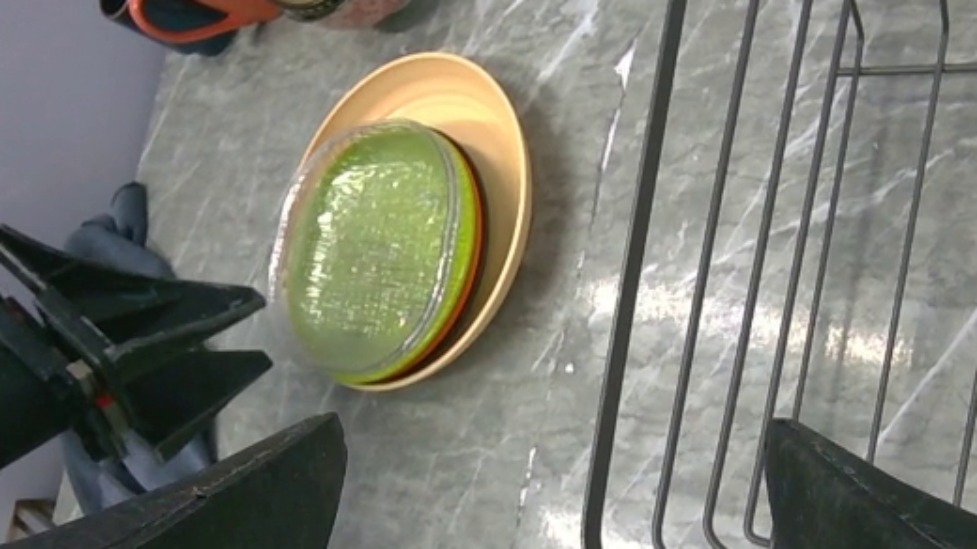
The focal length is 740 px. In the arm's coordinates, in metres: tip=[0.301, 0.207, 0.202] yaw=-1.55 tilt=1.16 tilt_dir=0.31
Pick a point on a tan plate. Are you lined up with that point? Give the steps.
Tan plate: pixel (442, 93)
Where the gripper would land, going straight down: (826, 465)
Gap right in the picture ≈ -0.203 m
Gap up in the picture ≈ 0.222 m
Picture right, in the arm's axes = (cos(yaw), sin(yaw)) = (cos(-1.55), sin(-1.55)) = (0.021, -1.000)
Picture up, in the arm's axes = (-sin(yaw), cos(yaw)) = (1.000, 0.021)
Move = gap right × picture right + gap up × picture up = -0.203 × (0.021, -1.000) + 0.222 × (1.000, 0.021) = (0.218, 0.208) m
Goal = tip + move = (0.301, 0.207) + (0.218, 0.208) = (0.519, 0.415) m
Distance to move = √(0.218² + 0.208²) = 0.301 m
Lined up (within 0.02 m)? 0.301 ≥ 0.02, so no
